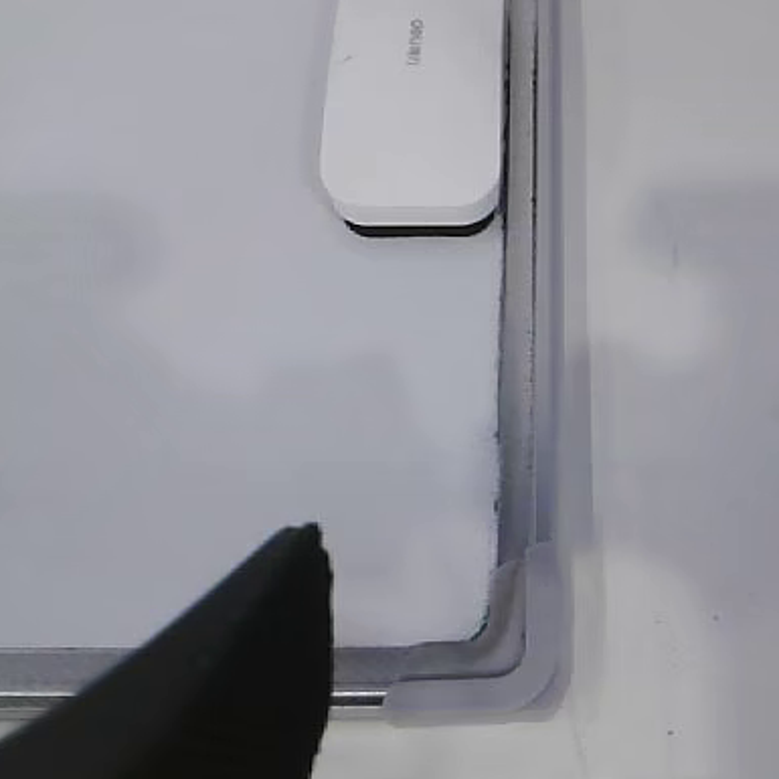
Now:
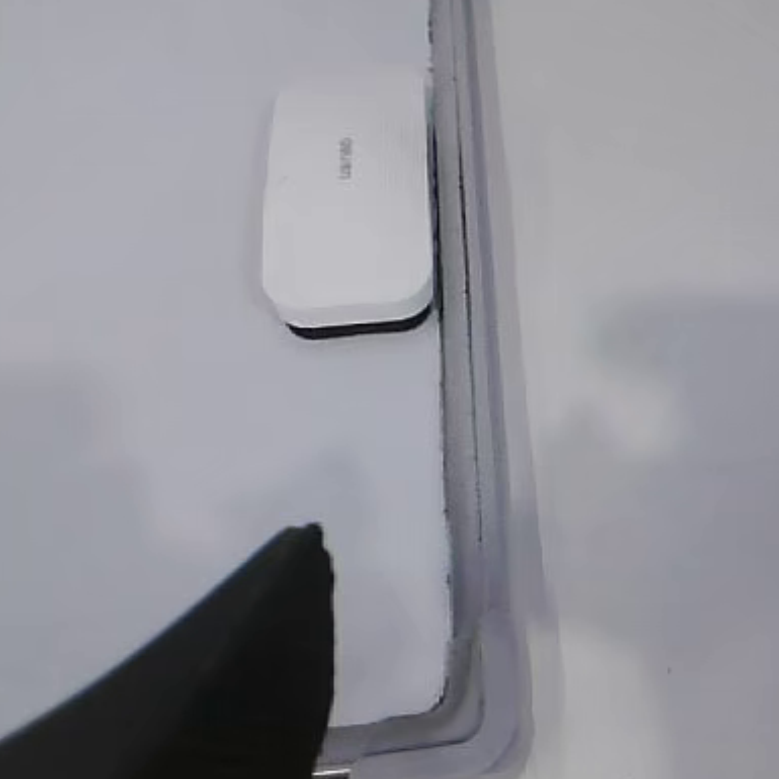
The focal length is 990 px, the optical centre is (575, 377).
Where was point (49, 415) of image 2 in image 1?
[96, 297]
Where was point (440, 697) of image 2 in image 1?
[481, 625]
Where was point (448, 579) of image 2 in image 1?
[495, 505]
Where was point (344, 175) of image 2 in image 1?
[412, 60]
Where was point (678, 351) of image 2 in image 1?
[753, 280]
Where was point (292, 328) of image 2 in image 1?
[348, 224]
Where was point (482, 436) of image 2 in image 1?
[540, 356]
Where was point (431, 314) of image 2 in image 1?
[495, 221]
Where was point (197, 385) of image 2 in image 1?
[248, 277]
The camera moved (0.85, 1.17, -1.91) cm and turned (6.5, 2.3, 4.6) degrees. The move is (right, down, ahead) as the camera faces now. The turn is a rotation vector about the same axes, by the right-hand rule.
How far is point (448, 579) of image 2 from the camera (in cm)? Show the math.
Same point in image 1: (495, 505)
Lens distortion: small
Without the rotation = (495, 505) rotated by (-6.5, -2.3, -4.6) degrees = (468, 630)
Parallax in y = 630 - 579 = 51 px
Pixels from centre = 630 - 377 = 253 px
Depth = (focal length · move down - pixels from centre · move ahead) / parallax = (990 · 1.17 - 253 · (-1.91)) / 51 = (1158.3 - (-483.23)) / 51 = 1641.53 / 51 = 32.2 cm
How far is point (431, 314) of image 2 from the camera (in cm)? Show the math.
Same point in image 1: (495, 221)
Lens distortion: small
Without the rotation = (495, 221) rotated by (-6.5, -2.3, -4.6) degrees = (448, 342)
Parallax in y = 342 - 314 = 28 px
Pixels from centre = 342 - 377 = -35 px
Depth = (focal length · move down - pixels from centre · move ahead) / parallax = (990 · 1.17 - (-35) · (-1.91)) / 28 = (1158.3 - 66.85) / 28 = 1091.45 / 28 = 39.0 cm
